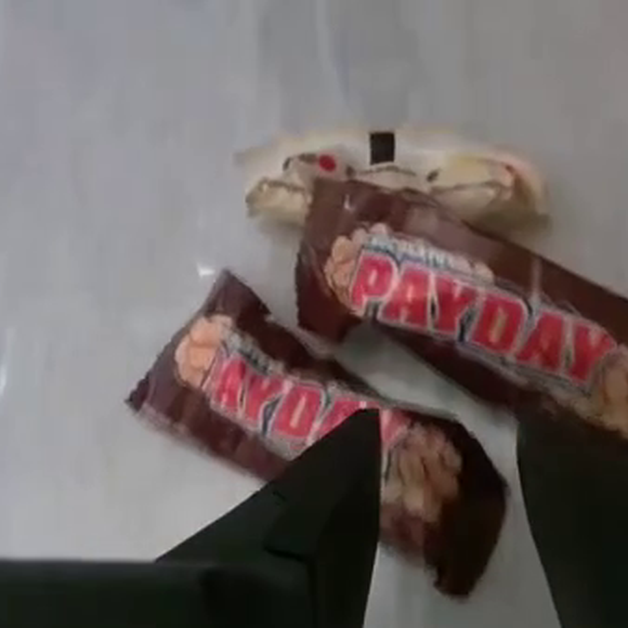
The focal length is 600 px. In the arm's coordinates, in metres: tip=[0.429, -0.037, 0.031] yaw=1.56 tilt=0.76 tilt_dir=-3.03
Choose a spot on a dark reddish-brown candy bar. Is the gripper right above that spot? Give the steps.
Dark reddish-brown candy bar: pixel (536, 337)
Going straight down, the gripper lands at: (457, 465)
Offset right in the picture ≈ 0.017 m
Offset up in the picture ≈ 0.024 m
Picture right, in the arm's axes = (cos(yaw), sin(yaw)) = (cos(1.56), sin(1.56)) = (0.011, 1.000)
Picture up, in the arm's axes = (-sin(yaw), cos(yaw)) = (-1.000, 0.011)
Move = offset right × picture right + offset up × picture up = 0.017 × (0.011, 1.000) + 0.024 × (-1.000, 0.011) = (-0.024, 0.017) m
Target = tip + move = (0.429, -0.037) + (-0.024, 0.017) = (0.405, -0.020) m
Length of the move = √((-0.024)² + 0.017²) = 0.029 m
Lined up (within 0.02 m)? 0.029 ≥ 0.02, so no
